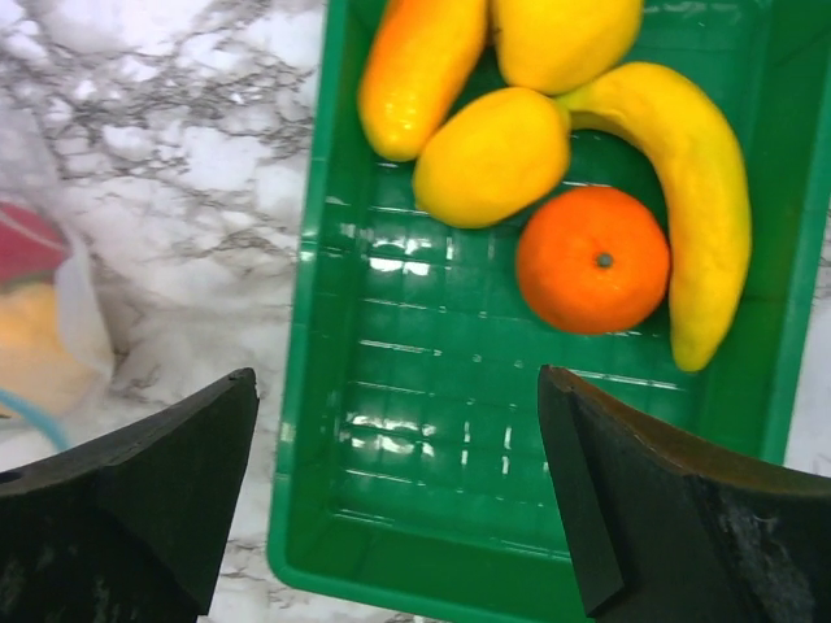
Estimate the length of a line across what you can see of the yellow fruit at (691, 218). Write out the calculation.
Real span ≈ 13.0 cm
Endpoints: (623, 65), (734, 313)
Span in the image = √((734 - 623)² + (313 - 65)²) = 272 px
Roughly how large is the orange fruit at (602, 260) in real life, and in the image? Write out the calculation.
Real span ≈ 7.2 cm
Endpoints: (516, 260), (669, 260)
Span in the image = 669 - 516 = 153 px
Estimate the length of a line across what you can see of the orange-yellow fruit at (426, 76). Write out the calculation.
Real span ≈ 5.1 cm
Endpoints: (369, 57), (461, 88)
Span in the image = √((461 - 369)² + (88 - 57)²) = 97 px
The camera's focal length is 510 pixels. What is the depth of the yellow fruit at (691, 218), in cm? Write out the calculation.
Depth = focal length · real span / span in the image = 510 · 13.0 / 272 = 24.4 cm
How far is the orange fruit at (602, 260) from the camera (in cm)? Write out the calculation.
Depth = focal length · real span / span in the image = 510 · 7.2 / 153 = 24.0 cm
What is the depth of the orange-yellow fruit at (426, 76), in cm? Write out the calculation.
Depth = focal length · real span / span in the image = 510 · 5.1 / 97 = 26.8 cm
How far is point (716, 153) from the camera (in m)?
0.223
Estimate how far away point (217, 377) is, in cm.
34.1
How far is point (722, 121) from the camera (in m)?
0.225
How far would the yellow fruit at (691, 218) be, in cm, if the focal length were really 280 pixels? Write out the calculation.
Depth = focal length · real span / span in the image = 280 · 13.0 / 272 = 13.4 cm
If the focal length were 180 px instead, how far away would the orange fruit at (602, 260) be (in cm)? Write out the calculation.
Depth = focal length · real span / span in the image = 180 · 7.2 / 153 = 8.5 cm
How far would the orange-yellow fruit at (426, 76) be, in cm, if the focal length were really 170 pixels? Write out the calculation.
Depth = focal length · real span / span in the image = 170 · 5.1 / 97 = 8.9 cm
